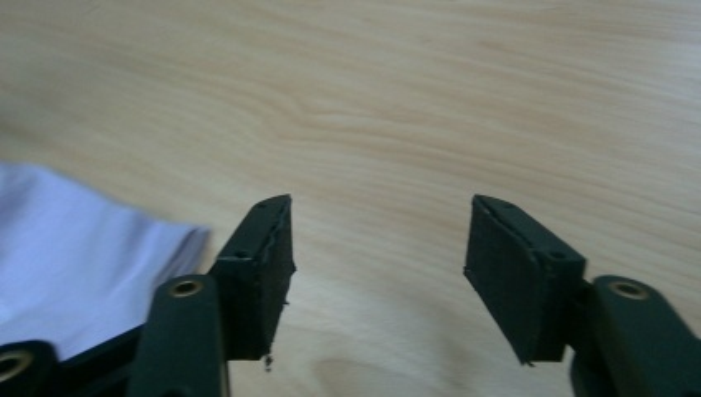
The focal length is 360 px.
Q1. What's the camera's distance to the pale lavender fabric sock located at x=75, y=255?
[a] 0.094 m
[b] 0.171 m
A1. [b] 0.171 m

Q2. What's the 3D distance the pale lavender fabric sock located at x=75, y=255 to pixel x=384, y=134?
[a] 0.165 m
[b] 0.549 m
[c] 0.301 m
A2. [a] 0.165 m

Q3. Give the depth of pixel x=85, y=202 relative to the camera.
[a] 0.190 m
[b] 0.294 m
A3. [a] 0.190 m

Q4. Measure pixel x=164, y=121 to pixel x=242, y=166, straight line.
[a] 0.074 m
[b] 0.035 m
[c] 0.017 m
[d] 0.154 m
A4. [a] 0.074 m

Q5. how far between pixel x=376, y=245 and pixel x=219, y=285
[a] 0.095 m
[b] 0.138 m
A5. [a] 0.095 m

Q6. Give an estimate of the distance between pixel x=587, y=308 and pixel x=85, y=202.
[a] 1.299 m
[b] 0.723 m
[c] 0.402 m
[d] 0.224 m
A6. [d] 0.224 m

